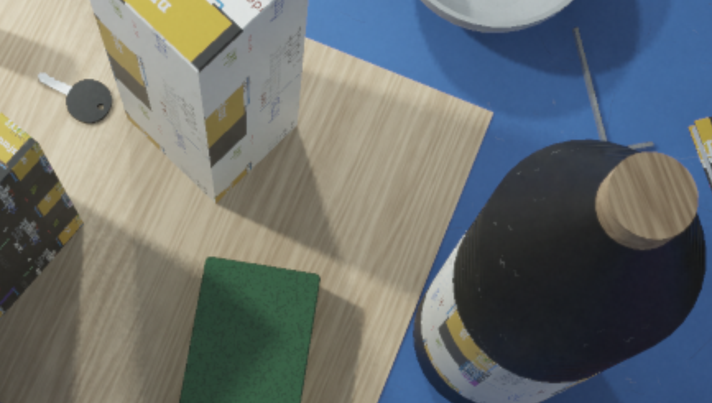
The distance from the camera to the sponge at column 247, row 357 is 69 centimetres.
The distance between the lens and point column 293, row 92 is 69 centimetres.
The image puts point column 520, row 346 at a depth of 52 centimetres.
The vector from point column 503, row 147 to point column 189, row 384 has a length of 23 centimetres.
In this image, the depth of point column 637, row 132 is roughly 77 centimetres.
